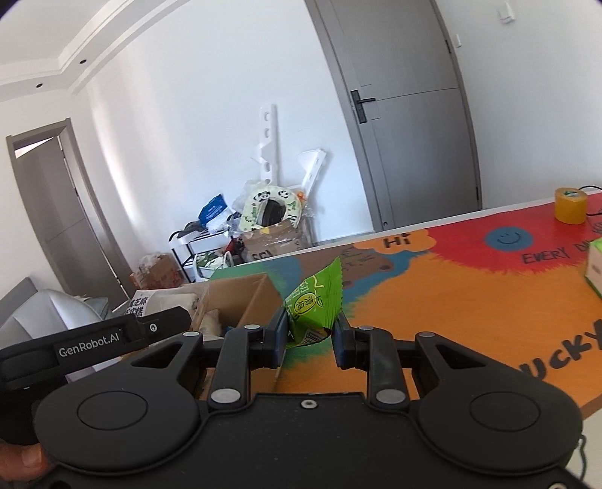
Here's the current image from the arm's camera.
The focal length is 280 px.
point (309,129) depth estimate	177 cm
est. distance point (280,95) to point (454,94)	118 cm
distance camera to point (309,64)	157 cm
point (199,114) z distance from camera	181 cm
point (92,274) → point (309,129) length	240 cm
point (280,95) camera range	169 cm
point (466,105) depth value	149 cm
